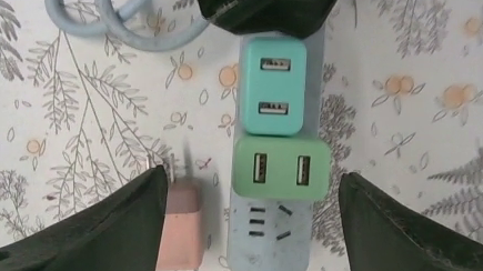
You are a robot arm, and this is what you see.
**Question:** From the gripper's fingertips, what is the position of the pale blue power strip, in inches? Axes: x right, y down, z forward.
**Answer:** (0.3, 1.7, 3.1)

